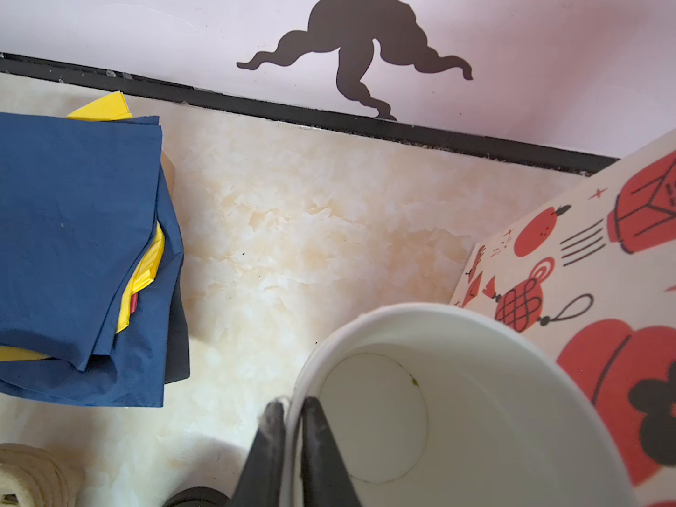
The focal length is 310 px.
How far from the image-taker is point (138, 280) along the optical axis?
230 millimetres

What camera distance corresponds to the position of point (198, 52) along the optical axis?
337 millimetres

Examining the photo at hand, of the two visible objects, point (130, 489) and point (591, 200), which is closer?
point (591, 200)

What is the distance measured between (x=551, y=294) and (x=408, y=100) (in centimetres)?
26.4

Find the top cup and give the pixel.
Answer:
[462, 407]

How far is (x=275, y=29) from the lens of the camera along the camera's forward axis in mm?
307

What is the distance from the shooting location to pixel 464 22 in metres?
0.291

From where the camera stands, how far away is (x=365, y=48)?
1.044ft

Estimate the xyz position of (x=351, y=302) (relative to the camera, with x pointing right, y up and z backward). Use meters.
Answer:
(0.010, -0.043, -0.312)

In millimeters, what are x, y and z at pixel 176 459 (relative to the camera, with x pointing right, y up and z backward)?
(-142, -167, -264)

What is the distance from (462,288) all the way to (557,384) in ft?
0.706

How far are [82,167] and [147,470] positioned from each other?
0.858 feet

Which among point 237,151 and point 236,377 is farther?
point 237,151

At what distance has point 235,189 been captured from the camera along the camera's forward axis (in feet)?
1.081

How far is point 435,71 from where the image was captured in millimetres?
335

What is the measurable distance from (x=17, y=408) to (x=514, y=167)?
1.788 feet

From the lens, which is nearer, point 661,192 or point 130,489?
point 661,192

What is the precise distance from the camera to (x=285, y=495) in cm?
7.6
